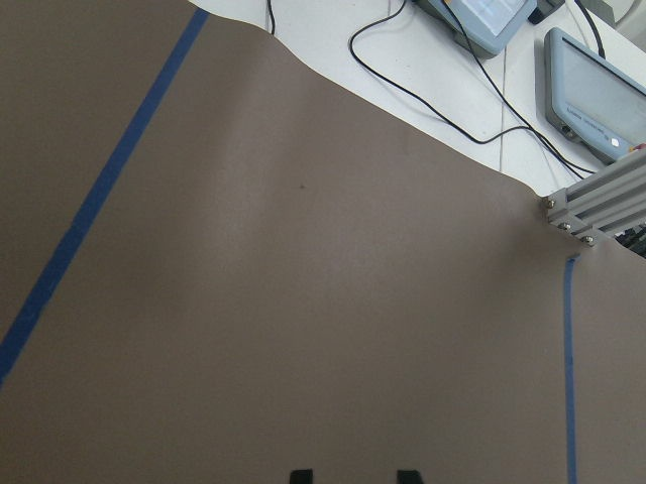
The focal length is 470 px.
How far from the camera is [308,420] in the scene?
0.291 meters

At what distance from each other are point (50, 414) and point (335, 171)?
24.8 centimetres

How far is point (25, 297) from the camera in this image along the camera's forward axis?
0.248m

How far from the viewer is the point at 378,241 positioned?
0.367 meters

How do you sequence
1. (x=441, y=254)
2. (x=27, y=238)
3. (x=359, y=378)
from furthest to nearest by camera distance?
(x=441, y=254), (x=359, y=378), (x=27, y=238)

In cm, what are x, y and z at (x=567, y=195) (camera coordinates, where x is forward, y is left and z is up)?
(45.2, -23.5, 4.8)

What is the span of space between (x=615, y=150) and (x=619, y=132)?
54 mm

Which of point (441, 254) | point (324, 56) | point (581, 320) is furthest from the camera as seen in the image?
point (324, 56)

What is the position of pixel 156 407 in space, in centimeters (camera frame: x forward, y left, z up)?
(25.7, 9.1, -8.9)

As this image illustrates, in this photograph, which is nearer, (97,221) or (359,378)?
(97,221)

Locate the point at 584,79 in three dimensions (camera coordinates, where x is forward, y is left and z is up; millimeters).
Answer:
(784, -438, 278)

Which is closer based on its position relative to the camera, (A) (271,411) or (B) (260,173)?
(A) (271,411)

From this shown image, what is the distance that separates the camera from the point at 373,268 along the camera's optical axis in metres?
0.356

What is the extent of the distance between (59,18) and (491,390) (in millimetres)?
407

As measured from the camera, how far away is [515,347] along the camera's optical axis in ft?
1.274

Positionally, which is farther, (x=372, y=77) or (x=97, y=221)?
(x=372, y=77)

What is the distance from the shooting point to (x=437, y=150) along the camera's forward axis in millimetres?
437

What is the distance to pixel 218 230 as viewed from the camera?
0.311 meters

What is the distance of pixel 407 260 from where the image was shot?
14.69 inches

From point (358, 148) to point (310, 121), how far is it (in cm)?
4.7

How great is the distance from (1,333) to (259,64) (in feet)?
0.864

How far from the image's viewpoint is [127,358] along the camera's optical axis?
259mm

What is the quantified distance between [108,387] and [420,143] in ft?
1.048
